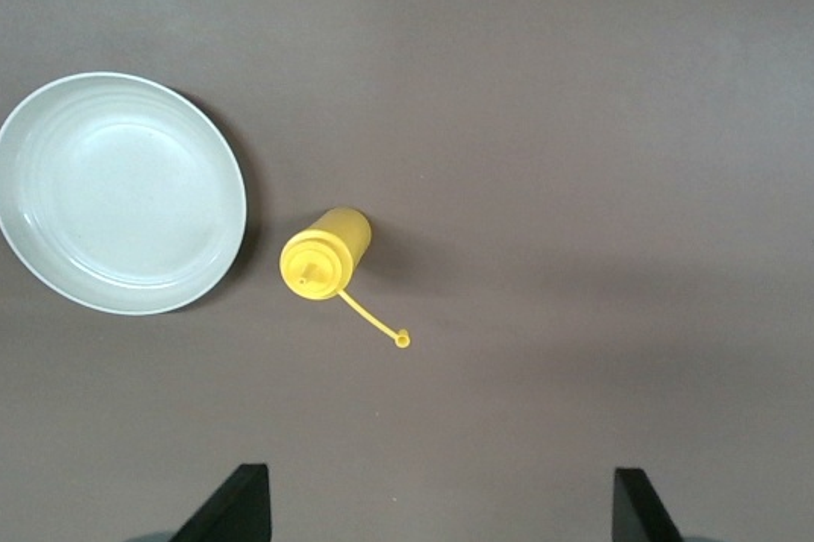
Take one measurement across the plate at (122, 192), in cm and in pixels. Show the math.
True size ≈ 19.7 cm
Opposite edges: (120, 75), (120, 313)
Size in the image = 313 - 75 = 238 px
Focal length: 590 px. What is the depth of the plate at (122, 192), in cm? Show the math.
Depth = focal length × true size / size in the image = 590 × 19.7 / 238 = 48.8 cm
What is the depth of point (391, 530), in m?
0.60
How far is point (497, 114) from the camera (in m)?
0.51
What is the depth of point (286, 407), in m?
0.56
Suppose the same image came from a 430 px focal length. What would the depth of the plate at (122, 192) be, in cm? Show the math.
Depth = focal length × true size / size in the image = 430 × 19.7 / 238 = 35.6 cm
